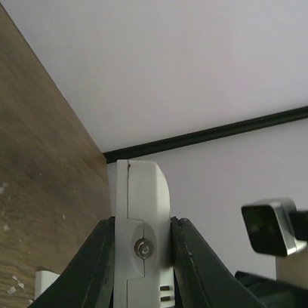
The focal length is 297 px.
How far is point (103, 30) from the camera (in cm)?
57.7
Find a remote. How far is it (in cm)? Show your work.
Pixel: (141, 226)
Edge pixels: (115, 235), (170, 233)
Apparent size = sqrt((170 - 115)**2 + (235 - 233)**2) = 55 px
Real size ~ 1.6 cm
Distance = focal length * real size / apparent size = 297 * 1.6 / 55 = 8.6 cm
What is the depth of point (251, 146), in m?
0.909
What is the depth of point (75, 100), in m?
0.732
